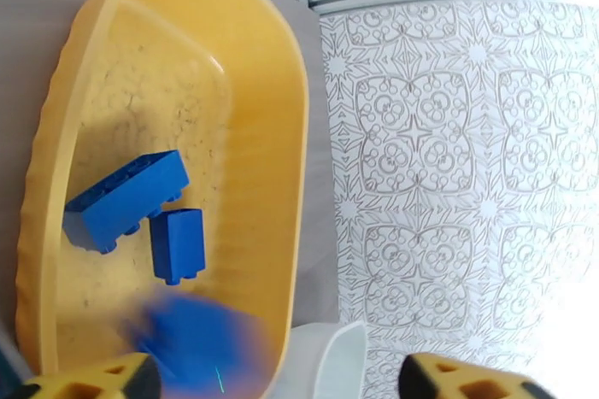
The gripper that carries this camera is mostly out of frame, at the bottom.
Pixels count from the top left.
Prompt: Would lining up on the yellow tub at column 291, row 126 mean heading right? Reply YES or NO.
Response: YES.

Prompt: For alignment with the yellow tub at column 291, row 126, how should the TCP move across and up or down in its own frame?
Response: 15 mm to the right / 24 mm up.

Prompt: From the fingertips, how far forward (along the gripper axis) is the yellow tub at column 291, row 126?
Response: About 178 mm.

